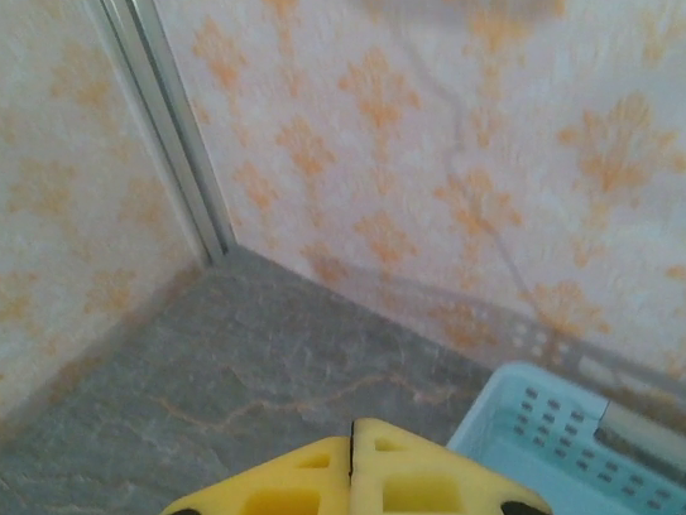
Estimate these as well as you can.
Quick one: the surface at 641,287 or the surface at 260,457, which is farther out from the camera?
The surface at 260,457
Quick one: the surface at 91,104 or the surface at 577,254, which is farther out from the camera?
The surface at 91,104
Depth to the surface at 382,385, please. In centimetres, please.
Approx. 41.1 centimetres
